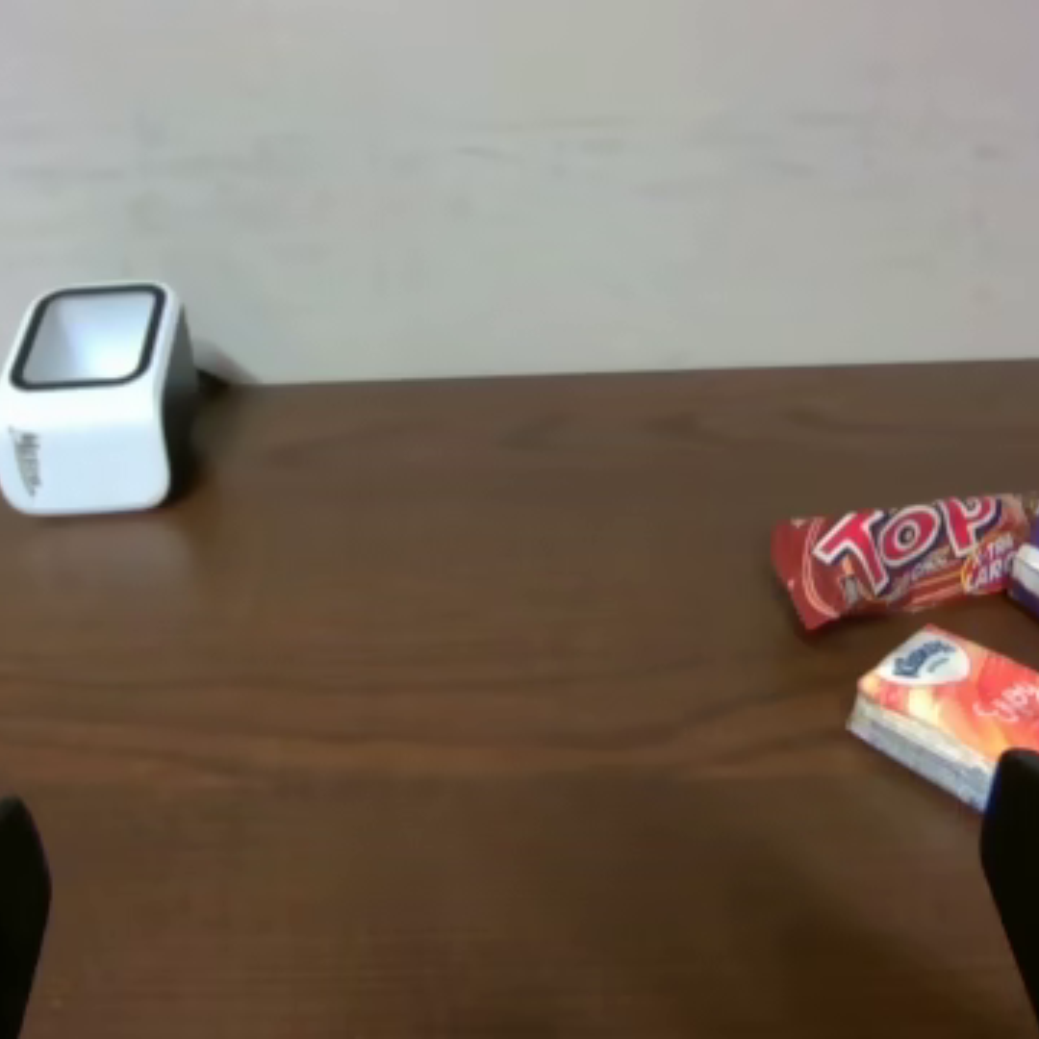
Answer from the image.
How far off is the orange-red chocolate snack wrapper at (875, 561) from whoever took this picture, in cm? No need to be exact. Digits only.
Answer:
36
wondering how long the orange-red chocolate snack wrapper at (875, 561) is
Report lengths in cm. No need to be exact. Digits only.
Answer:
10
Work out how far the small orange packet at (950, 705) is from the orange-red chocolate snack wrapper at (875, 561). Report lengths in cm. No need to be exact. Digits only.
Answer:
8
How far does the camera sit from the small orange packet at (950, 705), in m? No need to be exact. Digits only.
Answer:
0.30
